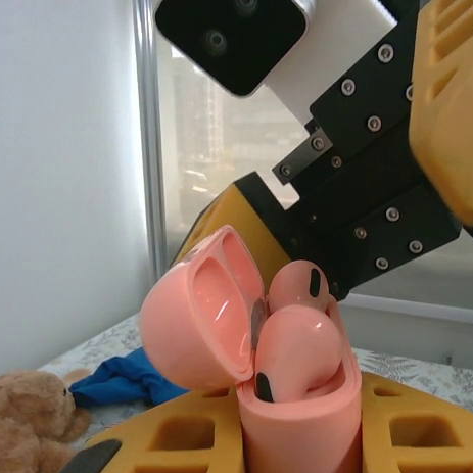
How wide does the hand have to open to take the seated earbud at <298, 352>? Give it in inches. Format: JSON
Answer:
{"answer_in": 0.6}
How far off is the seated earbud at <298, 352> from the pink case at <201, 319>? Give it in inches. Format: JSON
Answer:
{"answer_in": 0.6}
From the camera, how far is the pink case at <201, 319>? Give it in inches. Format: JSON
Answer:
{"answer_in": 2.4}
